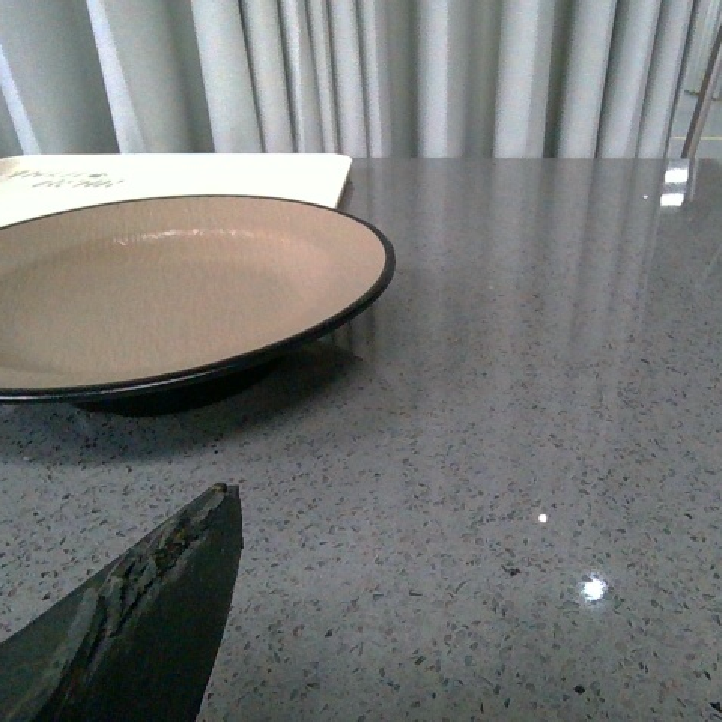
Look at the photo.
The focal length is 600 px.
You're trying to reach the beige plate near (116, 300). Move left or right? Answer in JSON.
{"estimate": "left"}

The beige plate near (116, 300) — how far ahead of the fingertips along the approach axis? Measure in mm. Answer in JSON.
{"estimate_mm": 216}

